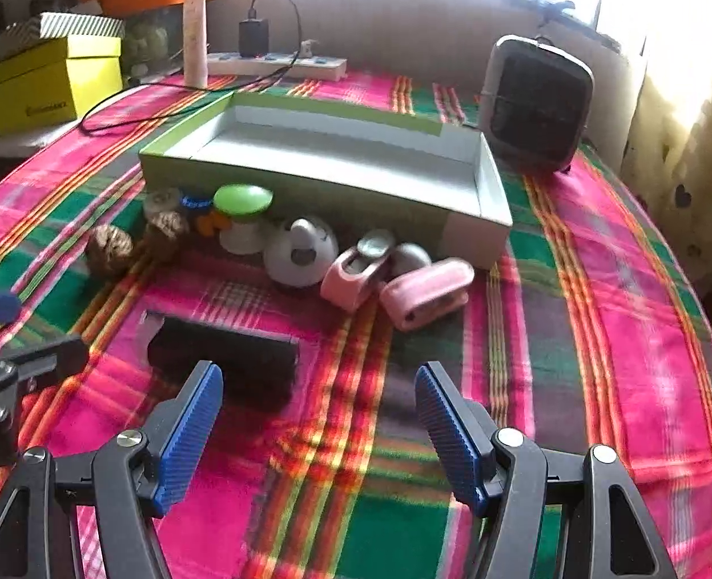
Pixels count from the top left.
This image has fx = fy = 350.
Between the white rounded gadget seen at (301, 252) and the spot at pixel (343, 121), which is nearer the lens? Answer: white rounded gadget seen at (301, 252)
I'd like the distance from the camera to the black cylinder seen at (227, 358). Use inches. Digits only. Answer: 4.8
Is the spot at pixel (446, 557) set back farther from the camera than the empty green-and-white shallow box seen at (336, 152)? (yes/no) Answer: no
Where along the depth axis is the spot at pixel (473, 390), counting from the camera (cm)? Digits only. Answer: 15.3
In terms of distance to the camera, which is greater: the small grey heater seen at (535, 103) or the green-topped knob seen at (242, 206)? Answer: small grey heater
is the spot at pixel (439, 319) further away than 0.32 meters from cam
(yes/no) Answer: no
